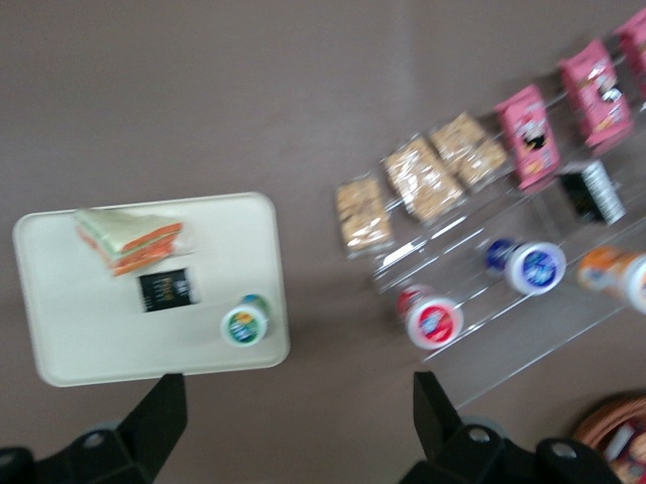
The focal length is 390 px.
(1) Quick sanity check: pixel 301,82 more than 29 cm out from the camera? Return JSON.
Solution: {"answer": true}
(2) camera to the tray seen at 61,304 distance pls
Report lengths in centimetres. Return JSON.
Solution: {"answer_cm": 58.4}
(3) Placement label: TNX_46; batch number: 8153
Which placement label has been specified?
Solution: The specified placement label is TNX_46.
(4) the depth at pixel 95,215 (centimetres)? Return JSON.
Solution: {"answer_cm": 53.3}
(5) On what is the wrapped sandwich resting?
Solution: On the pale tray
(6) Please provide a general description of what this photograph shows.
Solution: A black two-fingered gripper is positioned above a grey-brown surface holding a pale tray of food items and a clear stand displaying packaged snacks and small containers.
